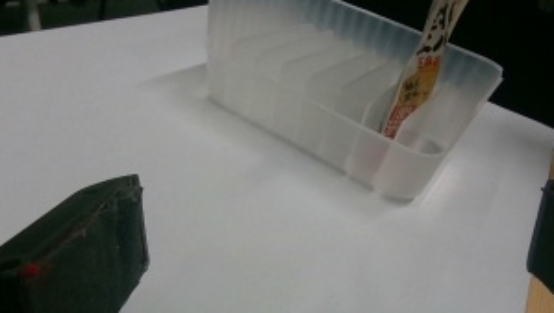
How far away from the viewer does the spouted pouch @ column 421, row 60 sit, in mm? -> 296 mm.
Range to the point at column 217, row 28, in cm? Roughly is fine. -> 36 cm.
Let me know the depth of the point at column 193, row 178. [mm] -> 288 mm.
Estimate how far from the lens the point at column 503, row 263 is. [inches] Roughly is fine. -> 11 in.
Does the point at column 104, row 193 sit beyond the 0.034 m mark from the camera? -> Yes.
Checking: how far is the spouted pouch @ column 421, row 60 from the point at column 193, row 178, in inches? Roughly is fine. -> 7 in.
